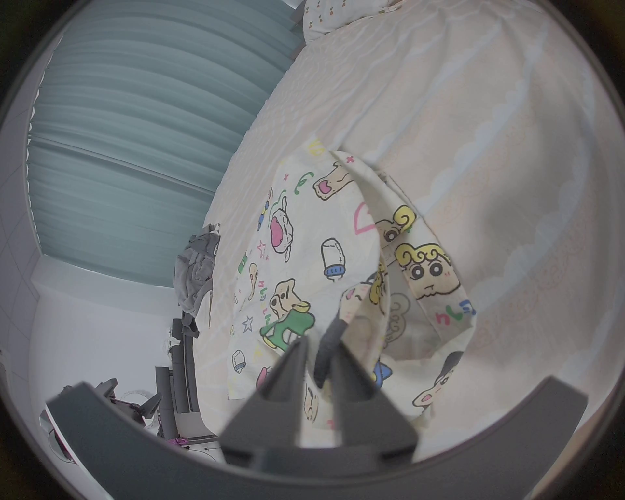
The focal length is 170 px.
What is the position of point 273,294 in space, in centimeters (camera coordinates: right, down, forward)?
(-3.8, 4.4, 16.4)

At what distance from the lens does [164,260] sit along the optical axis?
1653 mm

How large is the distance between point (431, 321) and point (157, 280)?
9.143 ft

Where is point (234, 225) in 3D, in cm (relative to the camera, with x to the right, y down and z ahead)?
(-23.4, -7.7, 47.8)

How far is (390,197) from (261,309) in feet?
0.551

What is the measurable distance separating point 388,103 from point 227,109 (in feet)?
4.665

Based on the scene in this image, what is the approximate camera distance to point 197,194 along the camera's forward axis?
1321mm

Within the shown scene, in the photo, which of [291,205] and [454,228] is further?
[291,205]

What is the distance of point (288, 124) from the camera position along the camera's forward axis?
0.347 m

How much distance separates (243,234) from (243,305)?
21.0 cm

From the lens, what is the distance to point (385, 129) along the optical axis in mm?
142

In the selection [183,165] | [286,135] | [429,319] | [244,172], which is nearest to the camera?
[429,319]

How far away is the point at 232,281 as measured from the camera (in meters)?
0.379

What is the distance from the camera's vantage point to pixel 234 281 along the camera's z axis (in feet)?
1.205

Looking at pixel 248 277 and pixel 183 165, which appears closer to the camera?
pixel 248 277

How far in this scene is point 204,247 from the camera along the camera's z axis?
605 millimetres

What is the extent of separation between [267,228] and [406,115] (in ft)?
0.613

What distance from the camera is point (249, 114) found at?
1047mm

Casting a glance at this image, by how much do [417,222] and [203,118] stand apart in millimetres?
1567

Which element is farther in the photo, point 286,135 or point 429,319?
point 286,135

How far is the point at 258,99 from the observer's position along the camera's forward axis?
98.9 centimetres

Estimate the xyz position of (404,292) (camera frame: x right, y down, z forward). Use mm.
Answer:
(62, 28, 102)

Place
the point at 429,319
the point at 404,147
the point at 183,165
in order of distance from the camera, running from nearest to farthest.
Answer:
the point at 429,319, the point at 404,147, the point at 183,165
